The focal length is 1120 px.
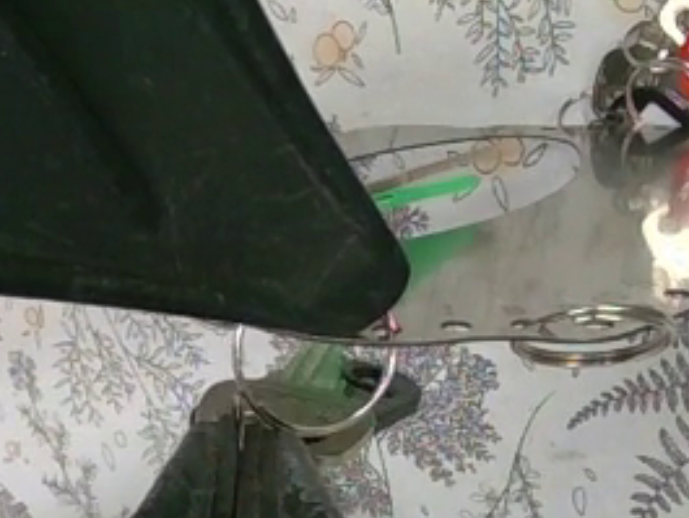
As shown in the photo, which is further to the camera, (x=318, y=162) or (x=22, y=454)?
(x=22, y=454)

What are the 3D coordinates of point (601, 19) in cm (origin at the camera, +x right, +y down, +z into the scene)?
(6.7, -6.2, 30.2)

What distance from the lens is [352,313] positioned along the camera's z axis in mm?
144

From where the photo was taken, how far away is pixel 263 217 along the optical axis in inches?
5.32

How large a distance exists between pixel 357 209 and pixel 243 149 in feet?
0.056

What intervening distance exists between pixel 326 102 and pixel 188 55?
228 millimetres

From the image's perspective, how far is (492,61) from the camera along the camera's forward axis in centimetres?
32.0

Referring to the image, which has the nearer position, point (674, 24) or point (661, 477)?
point (674, 24)

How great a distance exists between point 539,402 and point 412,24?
116 mm

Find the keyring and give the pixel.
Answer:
(477, 321)

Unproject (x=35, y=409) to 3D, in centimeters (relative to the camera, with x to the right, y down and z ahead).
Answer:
(-12.9, 6.3, 45.4)

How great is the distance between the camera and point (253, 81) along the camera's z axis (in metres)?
0.129

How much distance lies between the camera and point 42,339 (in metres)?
0.442

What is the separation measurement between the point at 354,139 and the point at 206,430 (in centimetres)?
21.6

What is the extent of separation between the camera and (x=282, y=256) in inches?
5.42

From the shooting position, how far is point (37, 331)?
17.48 inches

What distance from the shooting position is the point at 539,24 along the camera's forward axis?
0.311m

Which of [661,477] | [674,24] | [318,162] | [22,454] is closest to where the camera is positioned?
[318,162]
